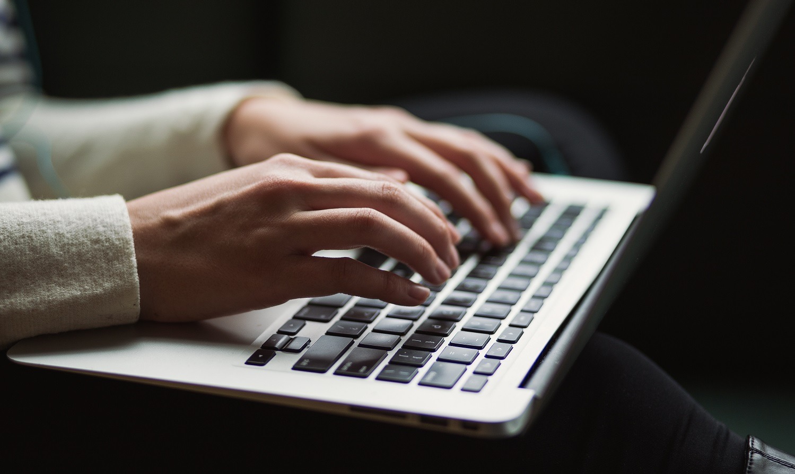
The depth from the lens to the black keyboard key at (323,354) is 16.5in.
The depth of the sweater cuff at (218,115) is 25.8in.
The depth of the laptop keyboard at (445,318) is 17.7in.
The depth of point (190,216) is 17.9in.
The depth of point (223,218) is 17.8in.
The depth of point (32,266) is 16.9in.
